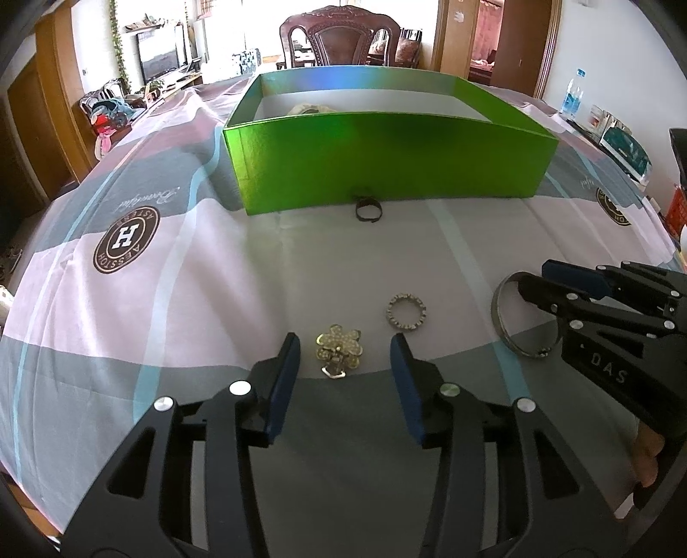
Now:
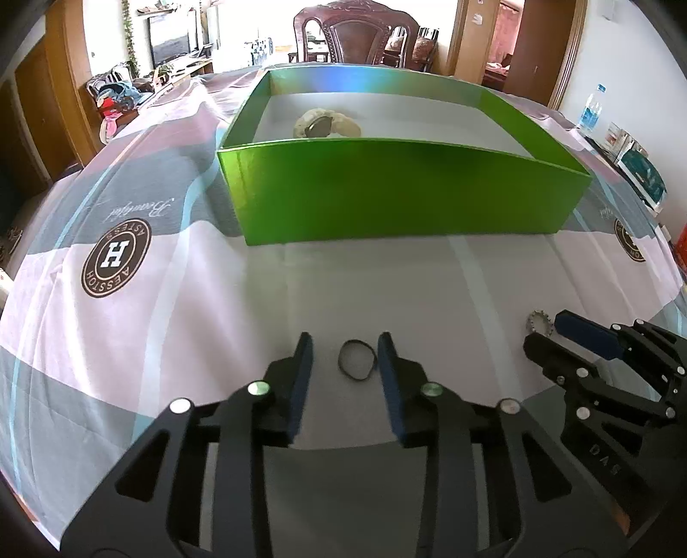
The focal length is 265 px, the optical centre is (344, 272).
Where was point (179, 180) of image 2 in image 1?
[183, 171]
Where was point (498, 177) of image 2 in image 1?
[463, 141]
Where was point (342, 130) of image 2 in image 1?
hidden
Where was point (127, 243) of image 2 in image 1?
[137, 226]
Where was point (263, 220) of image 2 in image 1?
[261, 189]
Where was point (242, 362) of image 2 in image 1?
[243, 306]
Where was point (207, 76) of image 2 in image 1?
[200, 86]
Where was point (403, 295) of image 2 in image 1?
[387, 245]
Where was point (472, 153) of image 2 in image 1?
[435, 119]
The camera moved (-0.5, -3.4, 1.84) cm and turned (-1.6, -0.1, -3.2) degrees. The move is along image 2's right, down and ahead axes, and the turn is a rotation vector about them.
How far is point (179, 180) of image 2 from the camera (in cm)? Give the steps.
Same point in image 1: (183, 171)
Lens distortion: too large to triangulate
Estimated depth ~ 21.1 cm
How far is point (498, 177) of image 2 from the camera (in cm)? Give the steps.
Same point in image 1: (463, 141)
Lens distortion: too large to triangulate
Estimated depth ~ 13.6 cm
